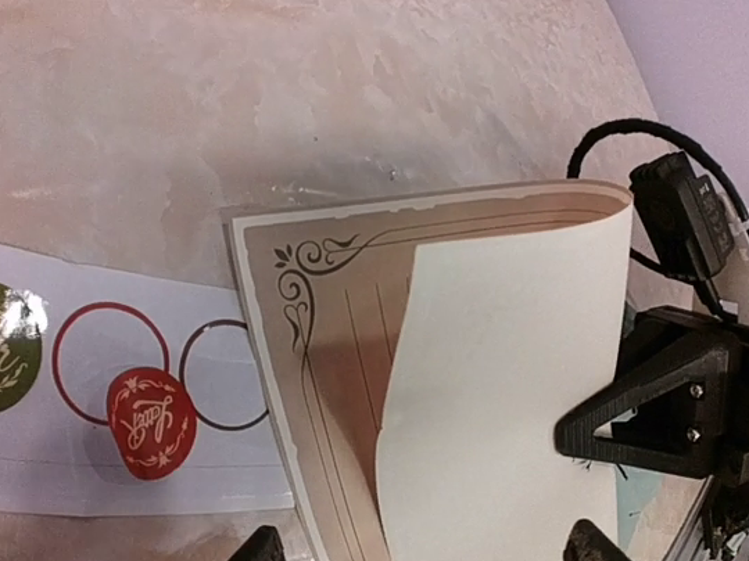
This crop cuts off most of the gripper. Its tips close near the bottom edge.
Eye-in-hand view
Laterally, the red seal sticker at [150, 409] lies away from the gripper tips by 7.2 centimetres left.
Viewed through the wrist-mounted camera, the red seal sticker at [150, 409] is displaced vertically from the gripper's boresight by 1.3 centimetres up.
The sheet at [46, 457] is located 9.4 centimetres from the end effector's fingertips.
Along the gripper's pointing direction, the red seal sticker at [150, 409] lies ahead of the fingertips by 2.8 centimetres.
